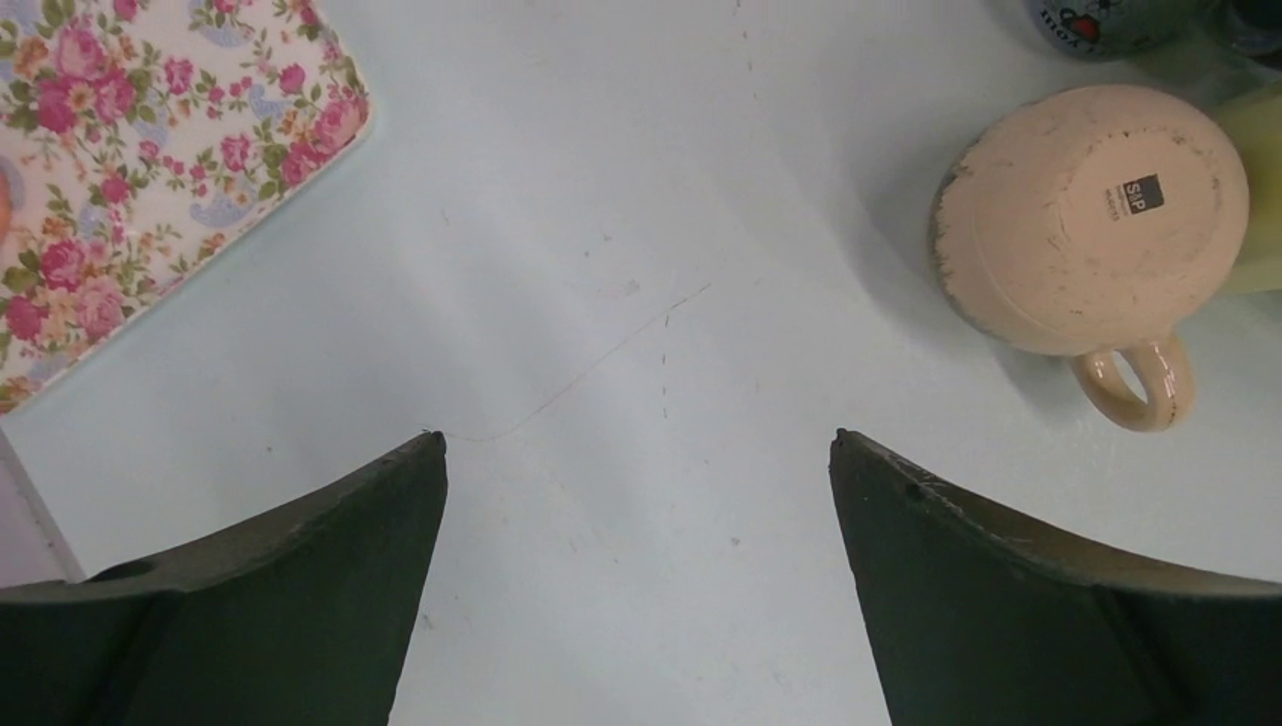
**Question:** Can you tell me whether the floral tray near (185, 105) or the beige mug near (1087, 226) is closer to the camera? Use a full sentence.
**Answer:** In this photo, of the floral tray near (185, 105) and the beige mug near (1087, 226), the one closer to the camera is the beige mug.

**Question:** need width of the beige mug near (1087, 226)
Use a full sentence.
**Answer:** A gripper closing on the beige mug near (1087, 226) needs an opening of about 9 cm.

